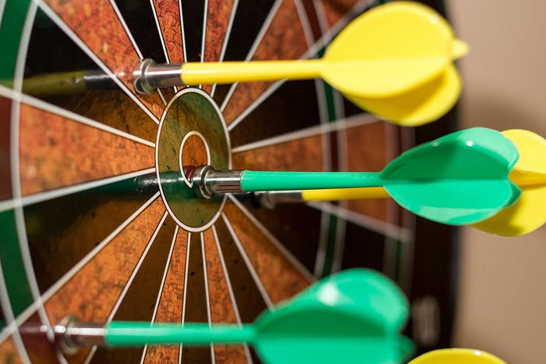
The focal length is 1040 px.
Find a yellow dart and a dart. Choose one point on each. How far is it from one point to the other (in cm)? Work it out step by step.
Yellow dart: pixel (354, 66), depth ≈ 26.2 cm
Dart: pixel (291, 333), depth ≈ 24.5 cm
Offset in the image plane ≈ 6.7 cm
Depth offset = 26.2 - 24.5 = 1.7 cm
Distance = √(offset in the image plane² + depth offset²) = √(6.7² + 1.7²) = 6.9 cm
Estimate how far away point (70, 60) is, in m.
0.294
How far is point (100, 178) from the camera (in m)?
0.302
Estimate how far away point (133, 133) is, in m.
0.317
